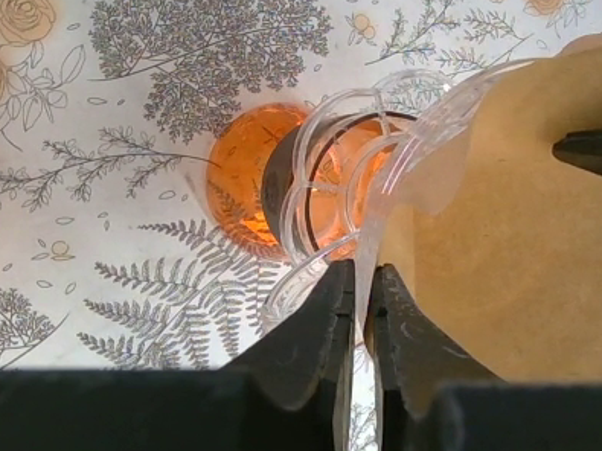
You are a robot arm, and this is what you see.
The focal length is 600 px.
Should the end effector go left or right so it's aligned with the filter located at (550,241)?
right
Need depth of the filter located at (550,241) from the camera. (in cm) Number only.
17.6
